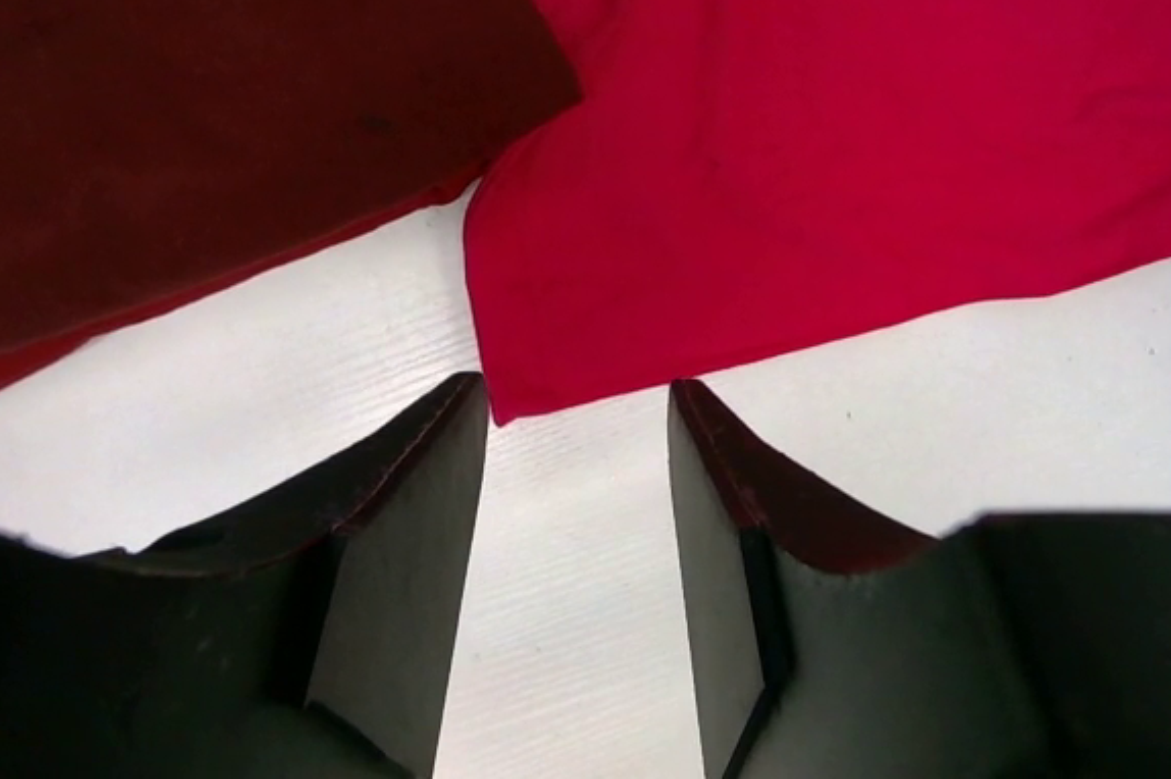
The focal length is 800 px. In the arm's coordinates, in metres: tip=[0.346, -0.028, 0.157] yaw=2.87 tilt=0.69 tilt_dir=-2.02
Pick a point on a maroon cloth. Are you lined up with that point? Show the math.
Maroon cloth: pixel (253, 35)
Where the gripper would land if lowered straight down: (536, 273)
Gap right in the image ≈ -0.076 m
Gap up in the image ≈ 0.073 m
Image right, in the arm's axes = (cos(yaw), sin(yaw)) = (cos(2.87), sin(2.87)) = (-0.963, 0.268)
Image up, in the arm's axes = (-sin(yaw), cos(yaw)) = (-0.268, -0.963)
Move = gap right × image right + gap up × image up = -0.076 × (-0.963, 0.268) + 0.073 × (-0.268, -0.963) = (0.054, -0.091) m
Target = tip + move = (0.346, -0.028) + (0.054, -0.091) = (0.400, -0.119) m
Length of the move = √(0.054² + (-0.091)²) = 0.106 m
Lined up (within 0.02 m)? 0.106 ≥ 0.02, so no
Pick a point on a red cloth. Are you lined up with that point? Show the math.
Red cloth: pixel (921, 56)
Where the gripper would land if lowered straight down: (536, 273)
Gap right in the image ≈ 0.135 m
Gap up in the image ≈ 0.077 m
Image right, in the arm's axes = (cos(yaw), sin(yaw)) = (cos(2.87), sin(2.87)) = (-0.963, 0.268)
Image up, in the arm's axes = (-sin(yaw), cos(yaw)) = (-0.268, -0.963)
Move = gap right × image right + gap up × image up = 0.135 × (-0.963, 0.268) + 0.077 × (-0.268, -0.963) = (-0.151, -0.038) m
Target = tip + move = (0.346, -0.028) + (-0.151, -0.038) = (0.195, -0.066) m
Length of the move = √((-0.151)² + (-0.038)²) = 0.156 m
Lined up (within 0.02 m)? 0.156 ≥ 0.02, so no
